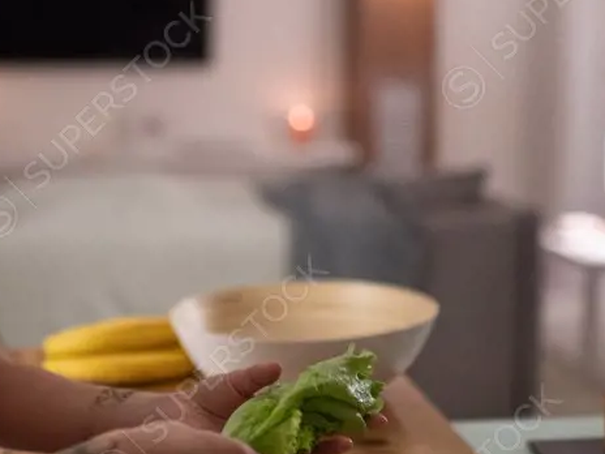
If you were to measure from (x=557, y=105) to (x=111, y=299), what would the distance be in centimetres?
300

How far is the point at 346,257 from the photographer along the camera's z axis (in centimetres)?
381

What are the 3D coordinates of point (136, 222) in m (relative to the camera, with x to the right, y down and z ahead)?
(-0.51, -0.01, 3.81)

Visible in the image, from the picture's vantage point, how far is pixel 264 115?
571 cm

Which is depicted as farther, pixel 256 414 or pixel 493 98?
pixel 493 98

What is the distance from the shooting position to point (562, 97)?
5740mm

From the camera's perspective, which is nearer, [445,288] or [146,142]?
[445,288]

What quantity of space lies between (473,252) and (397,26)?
2443 millimetres

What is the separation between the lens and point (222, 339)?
1.36 metres

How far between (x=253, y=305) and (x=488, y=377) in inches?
79.7

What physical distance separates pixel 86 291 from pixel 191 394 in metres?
2.34

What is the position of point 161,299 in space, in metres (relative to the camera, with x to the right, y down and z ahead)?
(-0.39, 0.20, 3.47)

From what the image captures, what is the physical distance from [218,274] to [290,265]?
211 millimetres

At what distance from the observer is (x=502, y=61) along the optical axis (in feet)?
19.5

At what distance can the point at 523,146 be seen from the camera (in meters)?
6.01

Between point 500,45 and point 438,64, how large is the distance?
341 millimetres

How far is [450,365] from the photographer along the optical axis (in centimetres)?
344

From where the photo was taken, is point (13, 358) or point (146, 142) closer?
point (13, 358)

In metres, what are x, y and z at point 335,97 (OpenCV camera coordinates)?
(0.15, -0.60, 5.74)

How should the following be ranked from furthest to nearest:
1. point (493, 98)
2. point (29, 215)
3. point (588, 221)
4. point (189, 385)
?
1. point (493, 98)
2. point (588, 221)
3. point (29, 215)
4. point (189, 385)

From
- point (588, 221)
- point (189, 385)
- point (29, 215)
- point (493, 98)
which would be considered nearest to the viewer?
point (189, 385)

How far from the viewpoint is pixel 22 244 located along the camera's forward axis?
3388mm

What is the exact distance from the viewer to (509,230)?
11.2 ft
